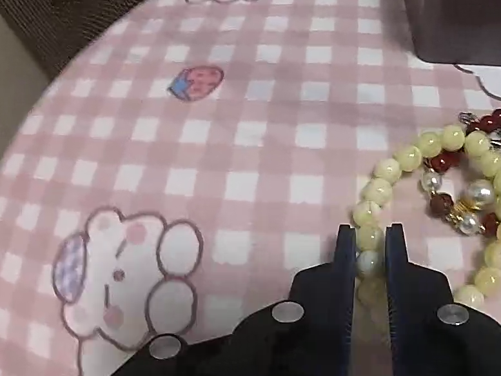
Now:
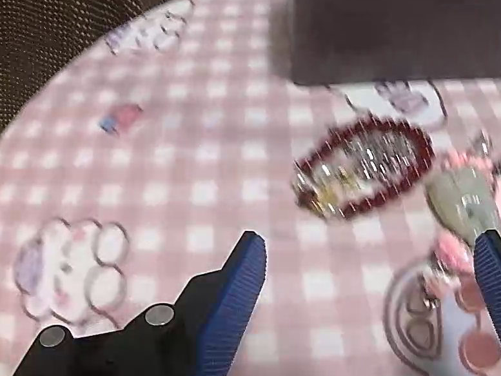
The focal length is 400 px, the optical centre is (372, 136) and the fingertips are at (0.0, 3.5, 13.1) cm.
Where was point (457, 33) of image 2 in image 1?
out of view
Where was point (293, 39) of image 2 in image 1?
out of view
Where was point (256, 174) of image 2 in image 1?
[373, 170]
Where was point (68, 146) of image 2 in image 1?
[127, 113]
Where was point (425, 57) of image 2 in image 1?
out of view
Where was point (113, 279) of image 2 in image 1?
[182, 297]
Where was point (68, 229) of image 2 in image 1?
[124, 224]
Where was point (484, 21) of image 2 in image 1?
out of view
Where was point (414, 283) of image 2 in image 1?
out of view
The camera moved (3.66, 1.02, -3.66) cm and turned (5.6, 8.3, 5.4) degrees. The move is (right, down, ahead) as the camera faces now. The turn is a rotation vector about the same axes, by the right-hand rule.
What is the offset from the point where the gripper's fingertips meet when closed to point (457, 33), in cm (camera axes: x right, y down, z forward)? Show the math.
In image 1: out of view, so can't triangulate
Depth by eye ≈ 22.7 cm
Right of the camera ≈ 5.0 cm
Down from the camera ≈ -6.0 cm
From the fingertips = (right, down, depth) - fingertips = (5.0, -6.0, 22.7) - (0.0, 3.5, 13.1) = (5.0, -9.5, 9.6) cm
Between the fingers? no
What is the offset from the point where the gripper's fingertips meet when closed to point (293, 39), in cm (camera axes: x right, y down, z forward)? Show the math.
In image 1: out of view, so can't triangulate
Depth by eye ≈ 21.4 cm
Right of the camera ≈ -4.4 cm
Down from the camera ≈ -5.4 cm
From the fingertips = (right, down, depth) - fingertips = (-4.4, -5.4, 21.4) - (0.0, 3.5, 13.1) = (-4.4, -8.9, 8.3) cm
Between the fingers? no
